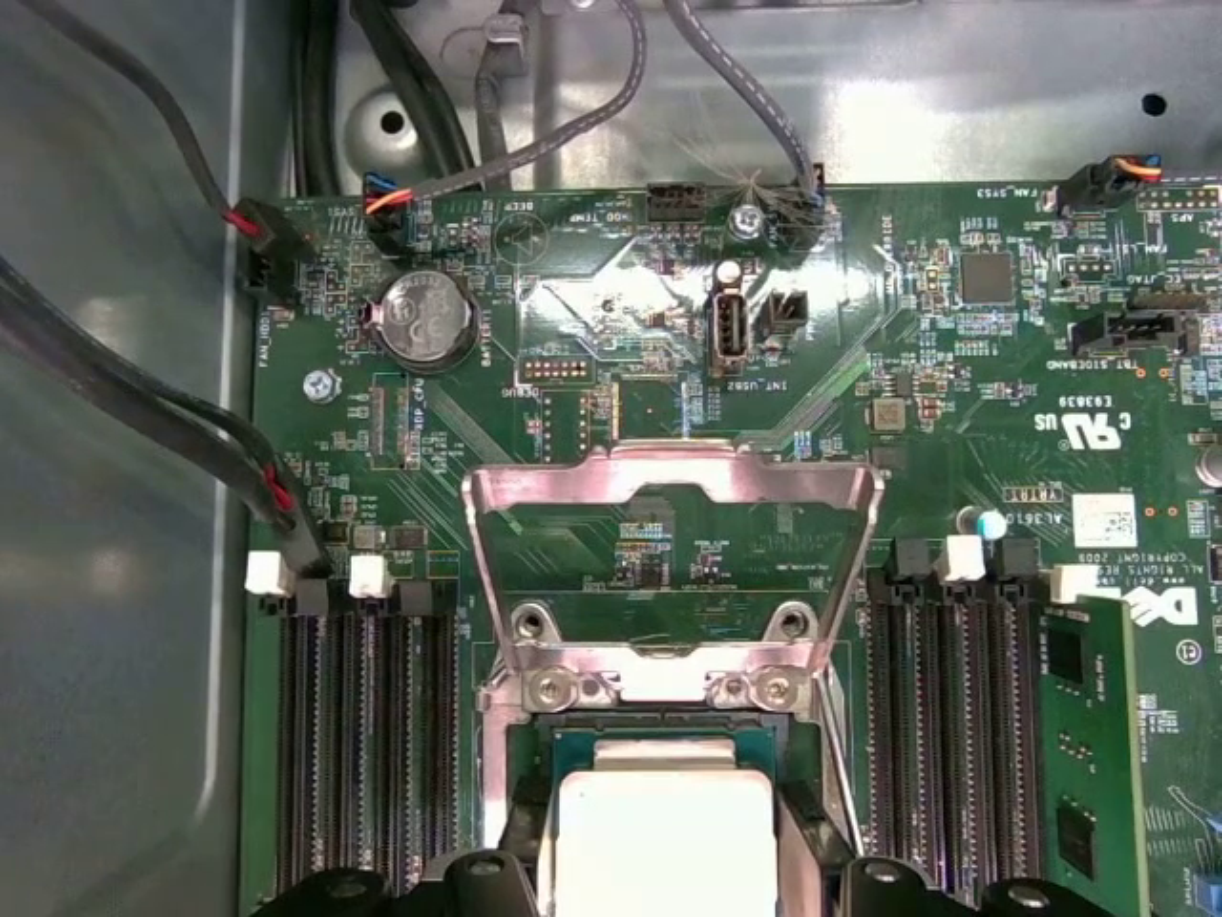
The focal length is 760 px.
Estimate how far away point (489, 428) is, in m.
0.165
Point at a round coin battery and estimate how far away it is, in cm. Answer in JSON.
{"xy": [430, 316], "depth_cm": 16.1}
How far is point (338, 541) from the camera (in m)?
0.164
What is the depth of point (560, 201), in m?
0.169
